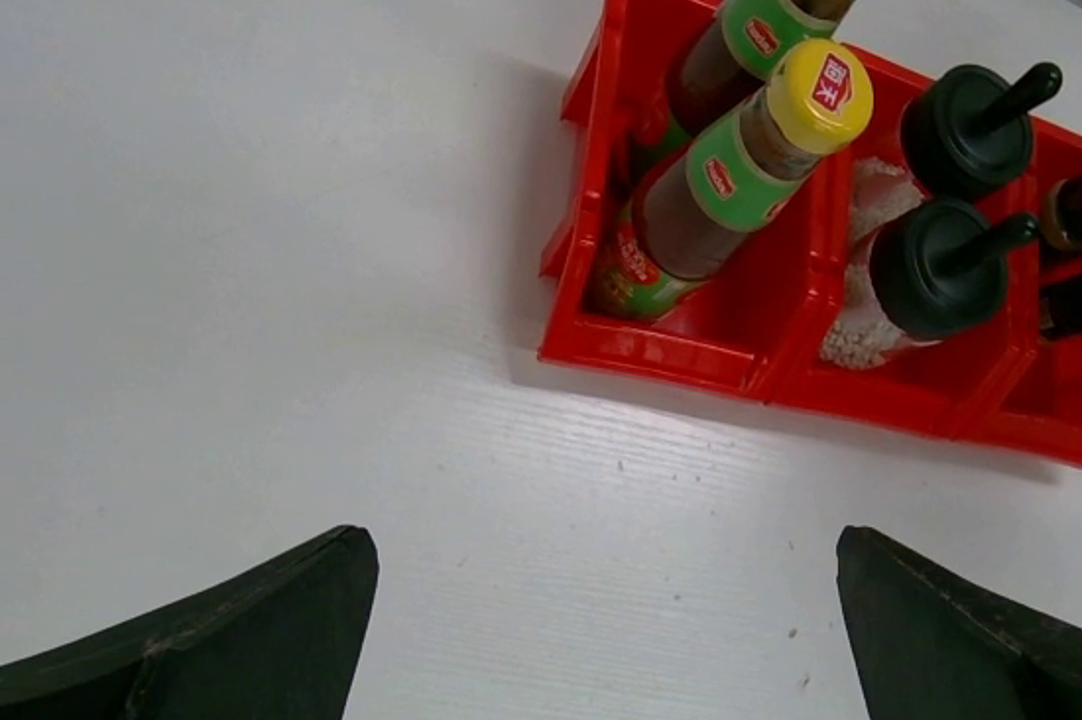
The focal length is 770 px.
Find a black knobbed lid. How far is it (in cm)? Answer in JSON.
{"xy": [968, 126], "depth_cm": 36.1}
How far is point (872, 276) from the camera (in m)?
0.364
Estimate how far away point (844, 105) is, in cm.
23.5
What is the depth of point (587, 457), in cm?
38.6
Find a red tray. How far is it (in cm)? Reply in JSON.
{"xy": [1073, 402], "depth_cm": 48.7}
